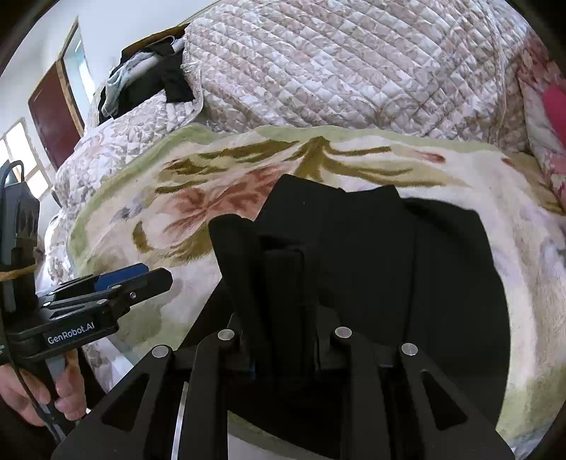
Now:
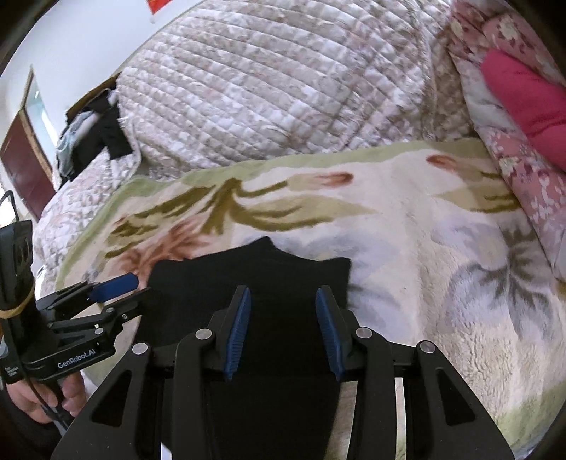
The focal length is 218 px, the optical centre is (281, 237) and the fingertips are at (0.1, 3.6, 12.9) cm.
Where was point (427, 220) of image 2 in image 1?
[515, 203]
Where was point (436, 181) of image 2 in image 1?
[513, 177]
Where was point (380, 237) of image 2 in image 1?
[484, 208]
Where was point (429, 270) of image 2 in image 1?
[523, 239]
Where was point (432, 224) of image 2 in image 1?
[519, 206]
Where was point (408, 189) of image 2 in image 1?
[493, 178]
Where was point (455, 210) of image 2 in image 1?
[531, 200]
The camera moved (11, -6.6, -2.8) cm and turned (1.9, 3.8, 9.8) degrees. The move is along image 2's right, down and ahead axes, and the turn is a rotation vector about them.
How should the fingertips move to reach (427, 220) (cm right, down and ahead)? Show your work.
Match in image 1: (515, 203)
Lens distortion: too large to triangulate
Depth ≈ 18.9 cm
Right of the camera ≈ 15.1 cm
Down from the camera ≈ -1.7 cm
Offset = (right, down, depth) - fingertips = (15.1, -1.7, 18.9) - (0.1, 3.6, 12.9) = (15.0, -5.3, 6.0) cm
Between the fingers? no
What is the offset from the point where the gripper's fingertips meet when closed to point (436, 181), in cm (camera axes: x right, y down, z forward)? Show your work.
Match in image 1: (513, 177)
Lens distortion: too large to triangulate
Depth ≈ 21.5 cm
Right of the camera ≈ 19.4 cm
Down from the camera ≈ -7.0 cm
Offset = (right, down, depth) - fingertips = (19.4, -7.0, 21.5) - (0.1, 3.6, 12.9) = (19.3, -10.6, 8.6) cm
Between the fingers? no
